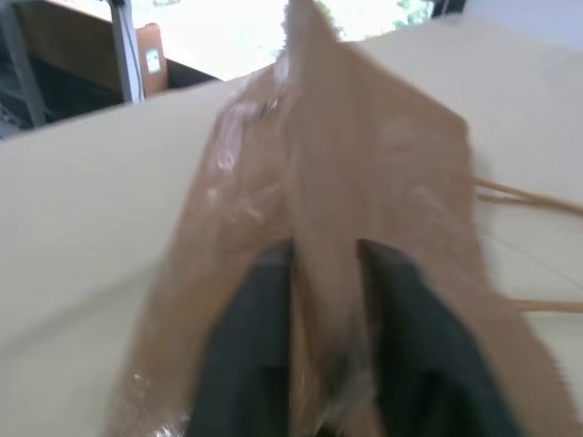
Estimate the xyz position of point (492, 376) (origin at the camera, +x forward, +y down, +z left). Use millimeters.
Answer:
(64, 27, -34)

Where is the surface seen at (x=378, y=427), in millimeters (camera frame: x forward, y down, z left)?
(76, 42, -17)

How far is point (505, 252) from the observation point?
186 millimetres

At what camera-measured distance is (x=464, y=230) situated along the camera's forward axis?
0.172 m

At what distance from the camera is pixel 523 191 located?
228mm

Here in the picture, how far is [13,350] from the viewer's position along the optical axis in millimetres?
129

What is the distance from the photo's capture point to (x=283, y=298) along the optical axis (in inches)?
2.70

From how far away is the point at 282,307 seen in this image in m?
0.067

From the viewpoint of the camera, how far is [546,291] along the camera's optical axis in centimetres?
17.0

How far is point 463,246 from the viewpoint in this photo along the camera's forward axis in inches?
6.48

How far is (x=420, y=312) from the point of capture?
6.9cm

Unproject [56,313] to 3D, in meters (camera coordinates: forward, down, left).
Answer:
(0.141, 0.035, 0.087)
